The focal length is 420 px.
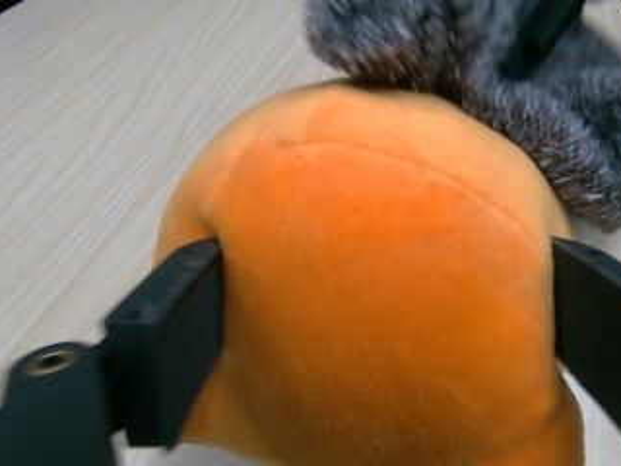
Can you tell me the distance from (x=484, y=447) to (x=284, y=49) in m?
0.334

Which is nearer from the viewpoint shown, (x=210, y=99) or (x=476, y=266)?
(x=476, y=266)

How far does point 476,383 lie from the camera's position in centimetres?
7.6

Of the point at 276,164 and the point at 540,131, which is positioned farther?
the point at 540,131

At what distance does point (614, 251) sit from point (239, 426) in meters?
0.190

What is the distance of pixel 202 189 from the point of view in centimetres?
9.5

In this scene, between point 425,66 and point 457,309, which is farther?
point 425,66

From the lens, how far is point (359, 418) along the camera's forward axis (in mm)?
83

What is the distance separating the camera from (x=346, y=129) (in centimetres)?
8.6

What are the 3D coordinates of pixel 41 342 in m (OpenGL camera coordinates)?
(-0.122, -0.050, -0.202)

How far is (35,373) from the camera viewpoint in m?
0.061

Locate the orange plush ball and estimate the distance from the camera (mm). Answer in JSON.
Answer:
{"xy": [381, 282], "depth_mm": 78}

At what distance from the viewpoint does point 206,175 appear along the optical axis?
0.095m

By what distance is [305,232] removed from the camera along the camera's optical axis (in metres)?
0.083

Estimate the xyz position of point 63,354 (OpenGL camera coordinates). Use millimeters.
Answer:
(-36, -18, -64)

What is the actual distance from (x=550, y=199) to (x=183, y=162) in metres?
0.224

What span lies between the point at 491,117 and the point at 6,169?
0.305 metres

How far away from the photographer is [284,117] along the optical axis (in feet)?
0.300
